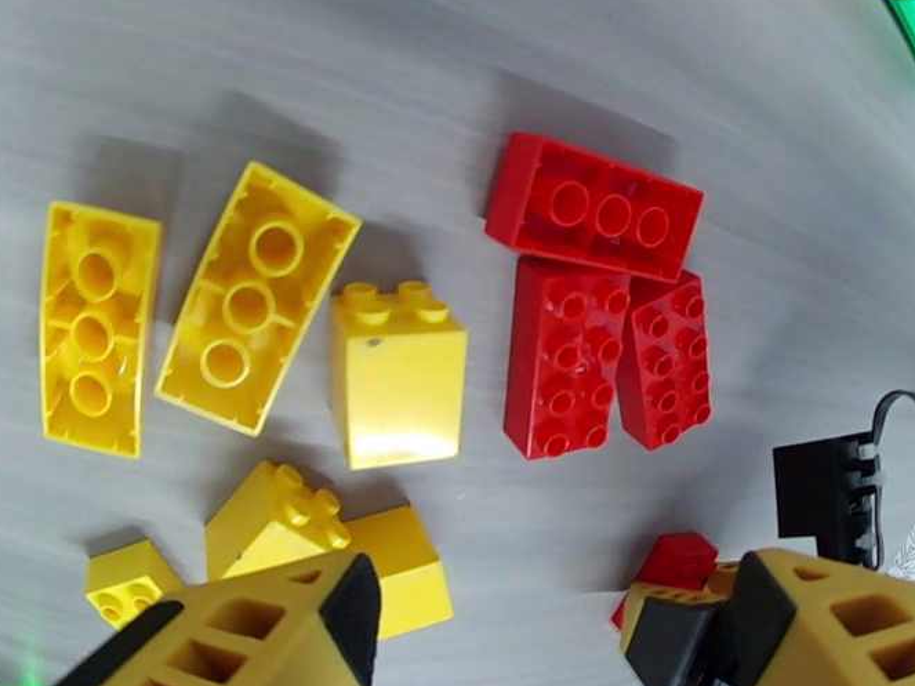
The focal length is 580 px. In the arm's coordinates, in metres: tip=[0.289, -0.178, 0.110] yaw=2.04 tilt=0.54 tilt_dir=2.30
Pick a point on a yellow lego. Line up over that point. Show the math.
Yellow lego: pixel (280, 242)
Going straight down, the gripper lands at: (410, 417)
Offset right in the picture ≈ -0.026 m
Offset up in the picture ≈ 0.048 m
Picture right, in the arm's axes = (cos(yaw), sin(yaw)) = (cos(2.04), sin(2.04)) = (-0.452, 0.892)
Picture up, in the arm's axes = (-sin(yaw), cos(yaw)) = (-0.892, -0.452)
Move = offset right × picture right + offset up × picture up = -0.026 × (-0.452, 0.892) + 0.048 × (-0.892, -0.452) = (-0.031, -0.045) m
Goal = tip + move = (0.289, -0.178) + (-0.031, -0.045) = (0.258, -0.223) m
Length of the move = √((-0.031)² + (-0.045)²) = 0.055 m
Already lined up (within 0.02 m)? 0.055 ≥ 0.02, so no
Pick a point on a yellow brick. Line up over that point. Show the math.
Yellow brick: pixel (399, 344)
Going straight down, the gripper lands at: (410, 417)
Offset right in the picture ≈ -0.001 m
Offset up in the picture ≈ 0.022 m
Picture right, in the arm's axes = (cos(yaw), sin(yaw)) = (cos(2.04), sin(2.04)) = (-0.452, 0.892)
Picture up, in the arm's axes = (-sin(yaw), cos(yaw)) = (-0.892, -0.452)
Move = offset right × picture right + offset up × picture up = -0.001 × (-0.452, 0.892) + 0.022 × (-0.892, -0.452) = (-0.019, -0.011) m
Goal = tip + move = (0.289, -0.178) + (-0.019, -0.011) = (0.270, -0.189) m
Length of the move = √((-0.019)² + (-0.011)²) = 0.022 m
Already lined up (within 0.02 m)? 0.022 ≥ 0.02, so no
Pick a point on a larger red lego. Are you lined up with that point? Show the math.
Larger red lego: pixel (563, 202)
Going straight down, the gripper lands at: (410, 417)
Offset right in the picture ≈ 0.053 m
Offset up in the picture ≈ 0.050 m
Picture right, in the arm's axes = (cos(yaw), sin(yaw)) = (cos(2.04), sin(2.04)) = (-0.452, 0.892)
Picture up, in the arm's axes = (-sin(yaw), cos(yaw)) = (-0.892, -0.452)
Move = offset right × picture right + offset up × picture up = 0.053 × (-0.452, 0.892) + 0.050 × (-0.892, -0.452) = (-0.069, 0.025) m
Goal = tip + move = (0.289, -0.178) + (-0.069, 0.025) = (0.220, -0.153) m
Length of the move = √((-0.069)² + 0.025²) = 0.073 m
Lined up (within 0.02 m)? 0.073 ≥ 0.02, so no
